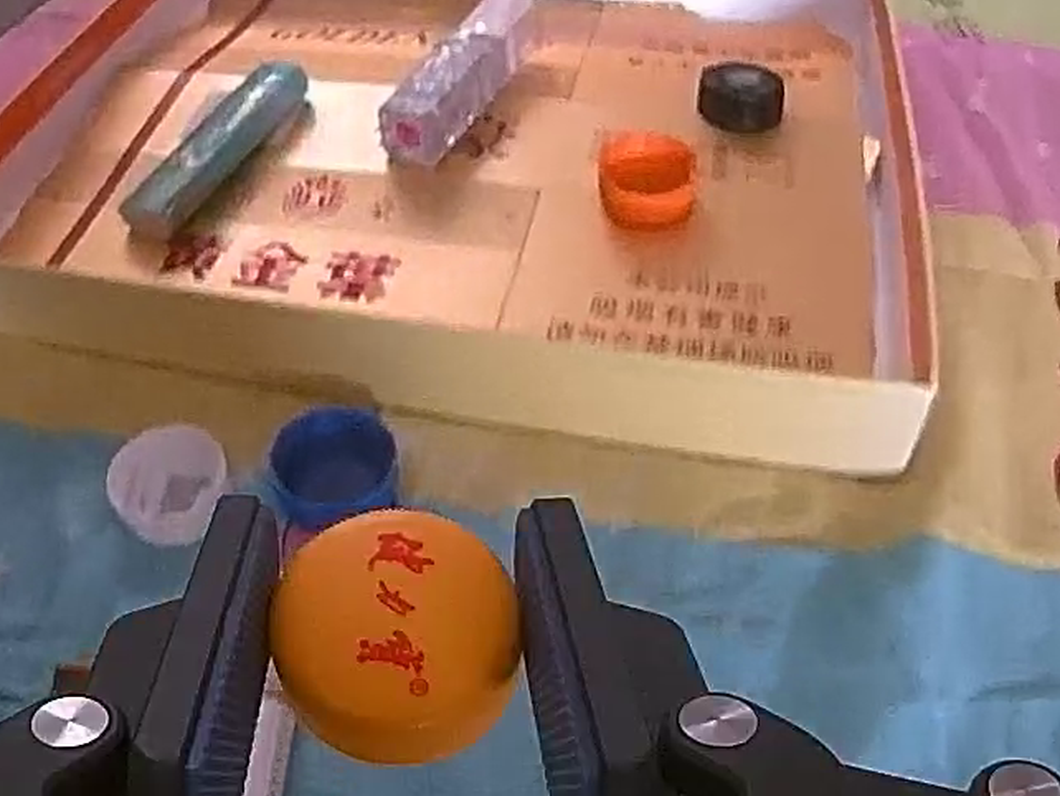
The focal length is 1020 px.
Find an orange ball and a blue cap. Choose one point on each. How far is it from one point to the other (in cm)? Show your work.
Orange ball: at (390, 626), depth ≈ 10.7 cm
Blue cap: at (335, 454), depth ≈ 24.2 cm
Gap in the image plane ≈ 1.6 cm
Depth gap = 24.2 - 10.7 = 13.5 cm
Total distance = √(gap in the image plane² + depth gap²) = √(1.6² + 13.5²) = 13.6 cm
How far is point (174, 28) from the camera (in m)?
0.43
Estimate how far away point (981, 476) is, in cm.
21.7
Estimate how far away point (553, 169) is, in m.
0.32
